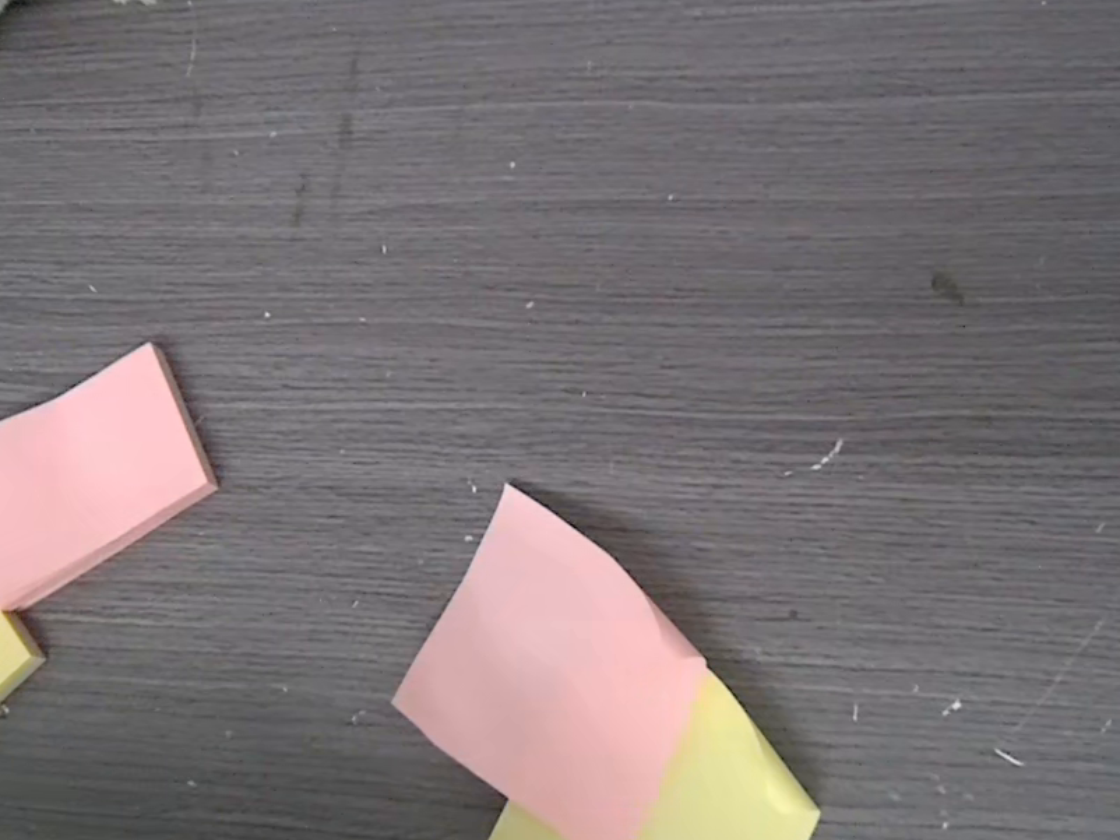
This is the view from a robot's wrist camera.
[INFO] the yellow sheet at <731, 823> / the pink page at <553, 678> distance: 0.059 meters.
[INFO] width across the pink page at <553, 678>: 0.075 meters.
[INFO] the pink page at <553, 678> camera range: 0.260 meters.
